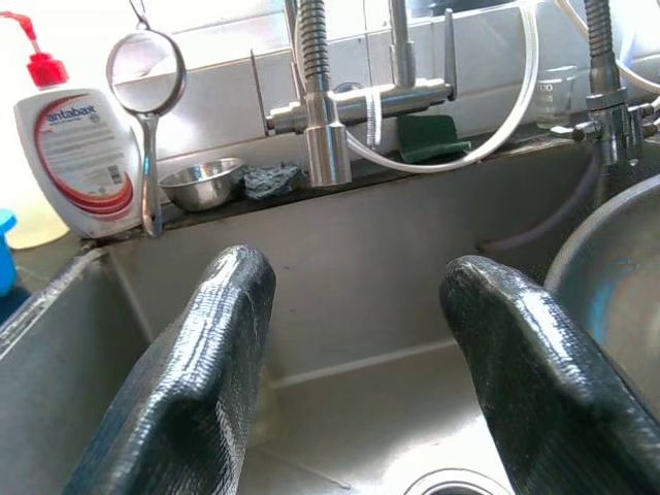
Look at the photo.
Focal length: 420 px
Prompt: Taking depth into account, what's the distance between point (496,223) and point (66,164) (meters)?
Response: Looks like 0.434 meters.

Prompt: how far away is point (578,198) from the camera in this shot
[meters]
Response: 0.455 meters, roughly.

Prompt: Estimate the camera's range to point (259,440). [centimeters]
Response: It's roughly 43.9 centimeters from the lens.

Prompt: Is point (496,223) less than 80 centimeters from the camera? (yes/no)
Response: Yes

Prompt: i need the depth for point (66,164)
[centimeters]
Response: 37.1 centimeters from the camera.

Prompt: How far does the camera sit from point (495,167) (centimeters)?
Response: Depth: 43.3 centimeters.

